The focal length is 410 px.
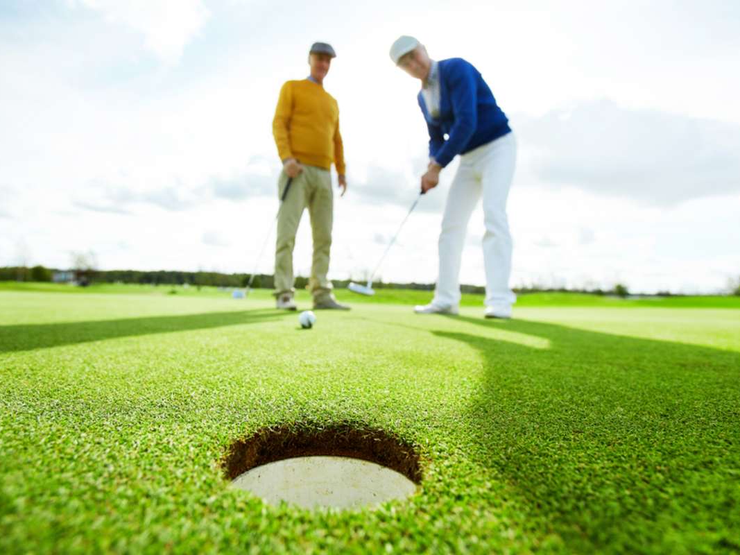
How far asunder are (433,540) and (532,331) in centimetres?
294

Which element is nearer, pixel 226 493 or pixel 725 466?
pixel 226 493

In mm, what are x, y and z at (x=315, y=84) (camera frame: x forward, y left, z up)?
(5375, 728, 2543)

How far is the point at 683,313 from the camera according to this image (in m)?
8.78

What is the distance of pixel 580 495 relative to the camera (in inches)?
30.6

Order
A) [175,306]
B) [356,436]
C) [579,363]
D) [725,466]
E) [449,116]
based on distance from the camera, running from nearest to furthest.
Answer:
[725,466], [356,436], [579,363], [449,116], [175,306]

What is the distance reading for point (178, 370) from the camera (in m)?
1.61

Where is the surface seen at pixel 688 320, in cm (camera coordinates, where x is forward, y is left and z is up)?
(574, -432, -59)

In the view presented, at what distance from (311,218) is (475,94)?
2556 mm

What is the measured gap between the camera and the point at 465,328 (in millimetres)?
3456

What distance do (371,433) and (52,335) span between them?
228 centimetres

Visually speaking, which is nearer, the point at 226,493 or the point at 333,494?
the point at 226,493

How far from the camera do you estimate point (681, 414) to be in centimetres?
125

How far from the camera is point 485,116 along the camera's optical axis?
14.1 feet

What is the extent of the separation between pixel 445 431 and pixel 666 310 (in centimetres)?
1134

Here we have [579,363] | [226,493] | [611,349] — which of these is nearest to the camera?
[226,493]

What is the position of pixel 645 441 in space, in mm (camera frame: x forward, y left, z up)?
(1022, -668, -399)

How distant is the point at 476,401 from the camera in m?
1.33

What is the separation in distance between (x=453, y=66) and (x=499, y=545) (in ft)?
14.4

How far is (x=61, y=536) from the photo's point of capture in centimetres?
59

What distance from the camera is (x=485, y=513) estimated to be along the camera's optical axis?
720 mm

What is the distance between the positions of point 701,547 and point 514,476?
288 millimetres

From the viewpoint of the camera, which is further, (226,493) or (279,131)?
(279,131)
